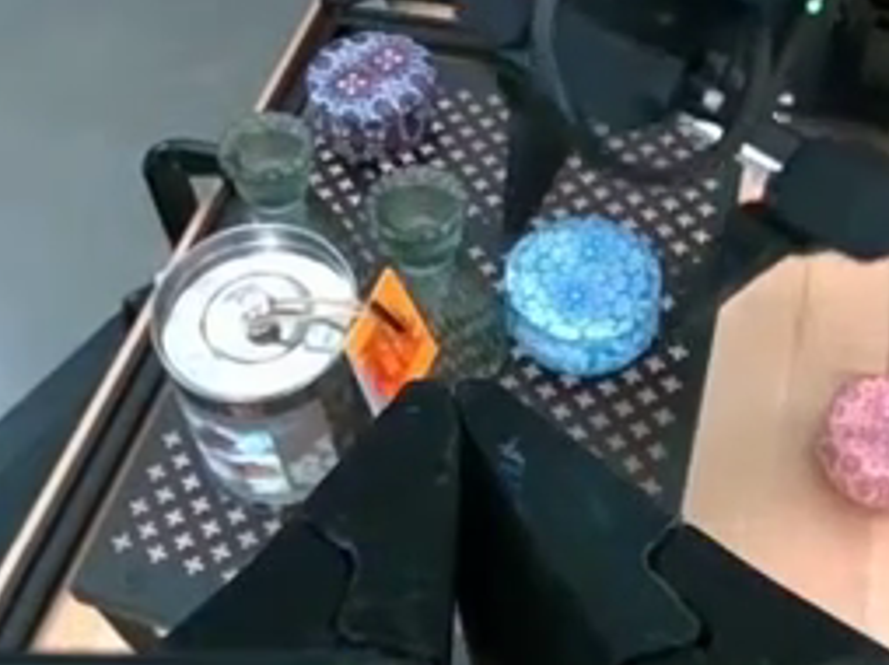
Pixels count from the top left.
(1) Depth to the purple-speckled holder, please.
Solution: 54.5 centimeters.
(2) Teleop here, how wide is the purple-speckled holder so I can set the jaws?
Solution: 6.0 centimeters.
